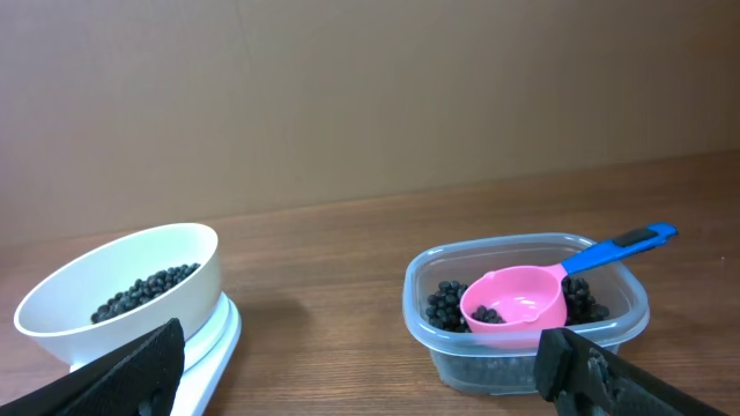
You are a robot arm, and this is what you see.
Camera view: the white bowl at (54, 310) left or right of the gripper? left
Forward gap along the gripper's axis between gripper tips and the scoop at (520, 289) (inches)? 6.5 in
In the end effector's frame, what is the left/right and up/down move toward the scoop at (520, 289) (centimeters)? 11.8 cm to the right / 10.6 cm down
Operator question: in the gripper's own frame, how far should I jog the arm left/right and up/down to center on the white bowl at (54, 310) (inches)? 11.2 in to the left / 6.1 in down
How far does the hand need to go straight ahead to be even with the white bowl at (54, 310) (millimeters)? 195 mm
